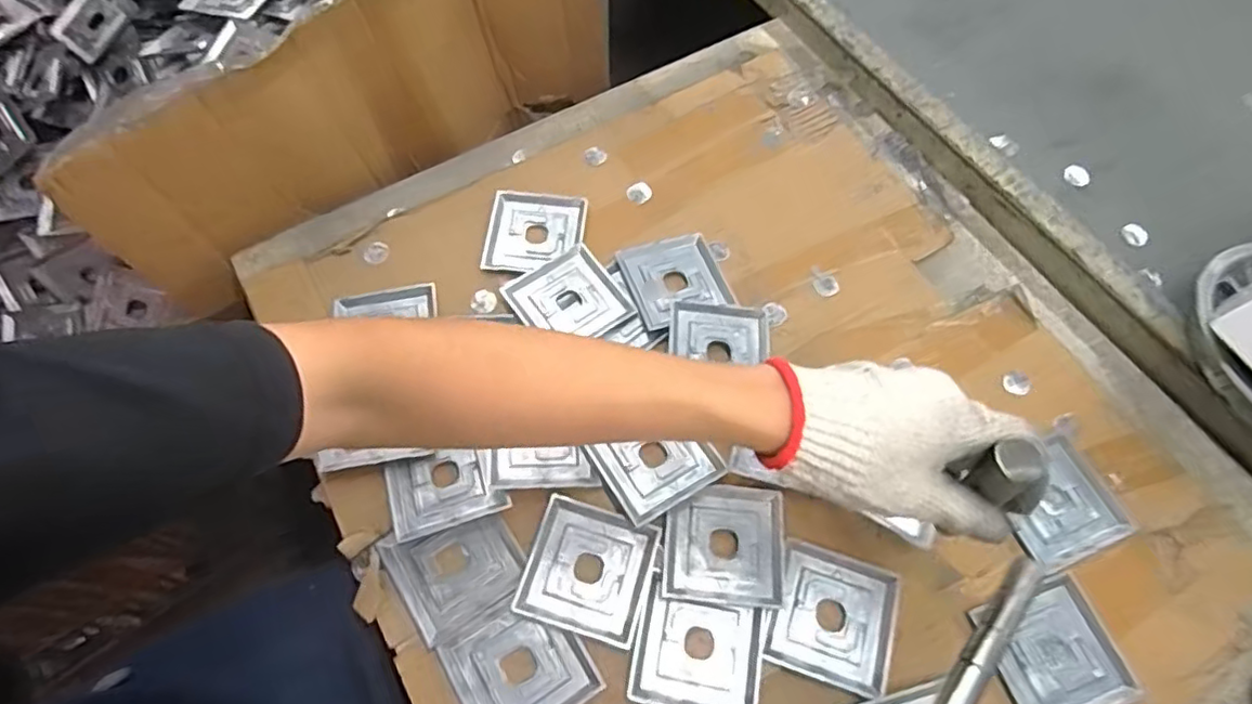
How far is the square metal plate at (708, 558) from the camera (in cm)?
50.1
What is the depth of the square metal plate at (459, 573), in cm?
50.0
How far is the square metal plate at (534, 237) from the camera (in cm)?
62.9
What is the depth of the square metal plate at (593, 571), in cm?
49.2
